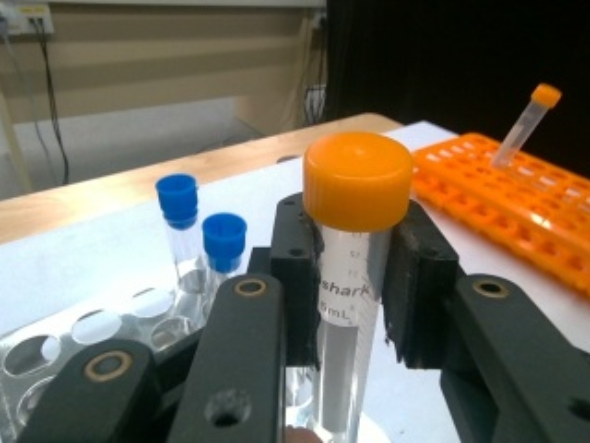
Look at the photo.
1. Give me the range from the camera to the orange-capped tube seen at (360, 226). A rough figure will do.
9 cm.
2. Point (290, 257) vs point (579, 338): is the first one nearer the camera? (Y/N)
Y.
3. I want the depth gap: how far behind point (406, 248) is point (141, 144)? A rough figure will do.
184 cm.
